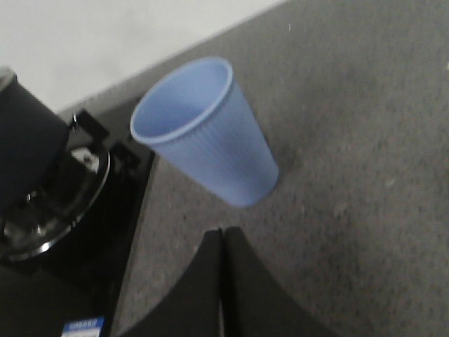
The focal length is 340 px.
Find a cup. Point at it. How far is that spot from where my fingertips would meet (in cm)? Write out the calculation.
Where the fingertips would meet: at (231, 255), depth ~ 11.7 cm
Cup: at (208, 116), depth ~ 20.1 cm
Forward = object depth - fingertip depth = 20.1 - 11.7 = 8.4 cm
Right of the fingertips ~ -1.1 cm
Down from the fingertips ~ -5.8 cm
Distance = sqrt(forward**2 + right**2 + down**2) = sqrt(8.4**2 + (-1.1)**2 + (-5.8)**2) = 10.3 cm
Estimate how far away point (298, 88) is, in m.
0.360
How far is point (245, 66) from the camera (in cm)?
43.8
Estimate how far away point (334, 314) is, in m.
0.209
